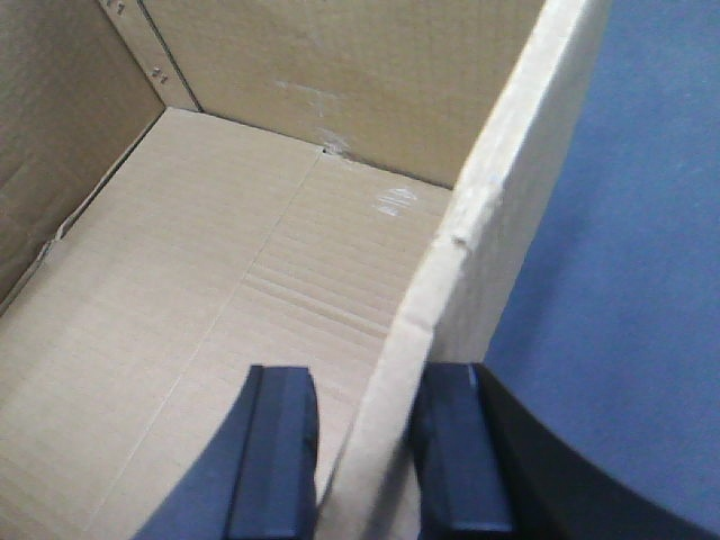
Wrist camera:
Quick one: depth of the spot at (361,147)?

About 355 mm from the camera.

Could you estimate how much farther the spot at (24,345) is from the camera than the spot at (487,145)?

by 235 mm

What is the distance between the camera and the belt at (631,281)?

479 mm.

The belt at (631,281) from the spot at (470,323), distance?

~400 mm

